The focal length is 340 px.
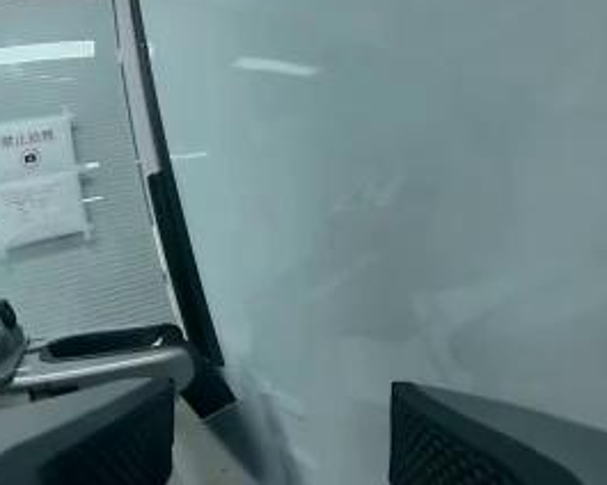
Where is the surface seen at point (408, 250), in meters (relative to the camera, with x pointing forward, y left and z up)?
(0.114, -0.035, -0.003)

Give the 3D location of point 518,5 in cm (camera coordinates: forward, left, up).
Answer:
(6.7, -5.4, 5.7)

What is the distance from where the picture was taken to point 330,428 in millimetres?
176

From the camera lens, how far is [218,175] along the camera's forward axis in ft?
0.681

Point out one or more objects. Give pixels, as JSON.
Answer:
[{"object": "clear box", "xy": [234, 470]}]

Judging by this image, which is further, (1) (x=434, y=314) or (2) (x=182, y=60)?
(2) (x=182, y=60)

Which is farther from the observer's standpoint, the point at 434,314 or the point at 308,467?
the point at 308,467

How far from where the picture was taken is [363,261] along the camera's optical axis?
0.132 m

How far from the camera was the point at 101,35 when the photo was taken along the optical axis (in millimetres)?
1196

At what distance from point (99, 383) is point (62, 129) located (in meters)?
1.335

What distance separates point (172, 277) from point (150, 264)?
41.49 inches

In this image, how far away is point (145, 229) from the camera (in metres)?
1.237

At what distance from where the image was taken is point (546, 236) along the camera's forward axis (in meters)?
0.079

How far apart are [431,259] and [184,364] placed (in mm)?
139

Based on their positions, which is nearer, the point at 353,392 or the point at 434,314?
the point at 434,314

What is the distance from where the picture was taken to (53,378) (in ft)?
0.456

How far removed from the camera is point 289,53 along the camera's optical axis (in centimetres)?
13.4

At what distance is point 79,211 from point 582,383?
1.367 meters
